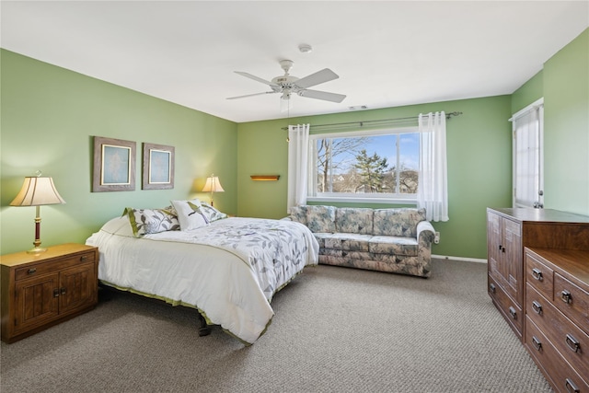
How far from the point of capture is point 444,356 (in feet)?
6.84

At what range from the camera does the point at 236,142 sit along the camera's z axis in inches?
238

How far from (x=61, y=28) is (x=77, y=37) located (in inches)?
5.6

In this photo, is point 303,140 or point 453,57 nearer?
point 453,57

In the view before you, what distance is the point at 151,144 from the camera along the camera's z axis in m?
4.08

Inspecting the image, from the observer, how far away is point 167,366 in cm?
199

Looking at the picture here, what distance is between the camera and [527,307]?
207 centimetres

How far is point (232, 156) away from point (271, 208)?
1.38 meters

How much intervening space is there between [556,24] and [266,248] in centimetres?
314

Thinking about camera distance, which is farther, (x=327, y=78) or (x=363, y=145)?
(x=363, y=145)

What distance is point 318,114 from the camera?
5340 mm

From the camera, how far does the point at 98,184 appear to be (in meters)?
3.43

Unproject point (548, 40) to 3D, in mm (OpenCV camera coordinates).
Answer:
(2338, -1429, 2551)

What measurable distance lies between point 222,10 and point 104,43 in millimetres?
1301

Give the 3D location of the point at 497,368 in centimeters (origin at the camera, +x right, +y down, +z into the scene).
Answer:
(142, 121, 195)

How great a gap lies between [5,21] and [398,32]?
3.21 meters

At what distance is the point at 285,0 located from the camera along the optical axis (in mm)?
1975

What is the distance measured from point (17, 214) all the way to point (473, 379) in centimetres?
417

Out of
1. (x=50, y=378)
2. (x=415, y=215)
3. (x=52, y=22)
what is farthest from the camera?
(x=415, y=215)

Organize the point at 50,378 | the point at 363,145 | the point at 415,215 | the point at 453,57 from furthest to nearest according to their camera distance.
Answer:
the point at 363,145
the point at 415,215
the point at 453,57
the point at 50,378

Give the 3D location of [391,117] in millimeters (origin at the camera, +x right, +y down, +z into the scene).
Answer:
(1680, -1370, 4805)

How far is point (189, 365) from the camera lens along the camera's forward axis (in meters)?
2.00

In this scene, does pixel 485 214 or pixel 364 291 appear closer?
pixel 364 291
